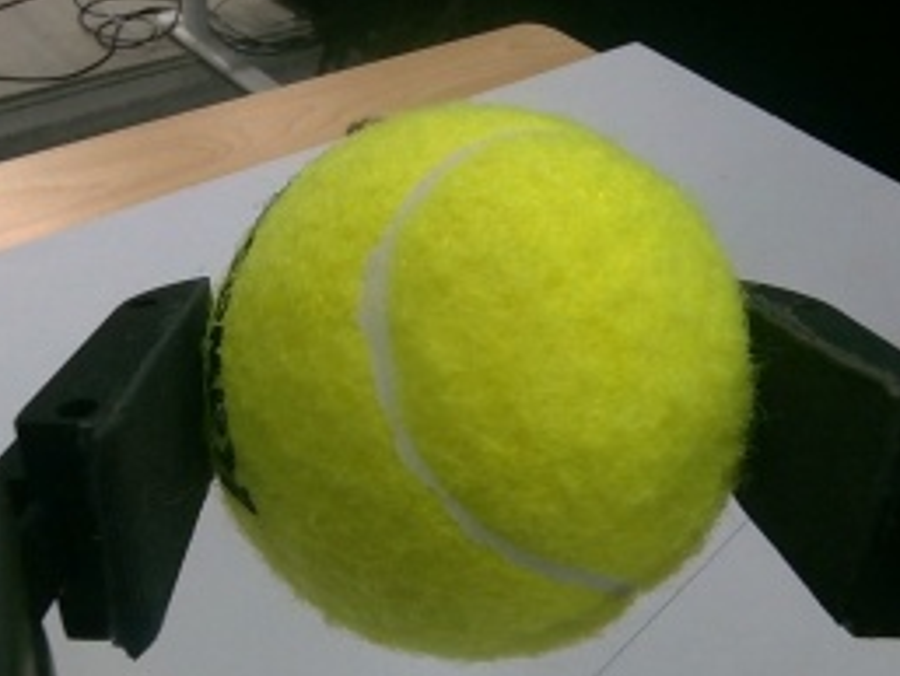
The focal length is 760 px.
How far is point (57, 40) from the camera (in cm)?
190.4
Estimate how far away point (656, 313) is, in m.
0.083
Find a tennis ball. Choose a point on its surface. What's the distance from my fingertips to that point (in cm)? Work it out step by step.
Where the fingertips would meet: at (450, 366), depth ≈ 10.8 cm
Tennis ball: at (481, 373), depth ≈ 7.8 cm
Forward = object depth − fingertip depth = 7.8 − 10.8 = -3.0 cm
Right of the fingertips ≈ 0.2 cm
Down from the fingertips ≈ 0.2 cm
Distance = √(forward² + right² + down²) = √((-3.0)² + 0.2² + 0.2²) = 3.0 cm
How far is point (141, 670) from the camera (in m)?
0.224
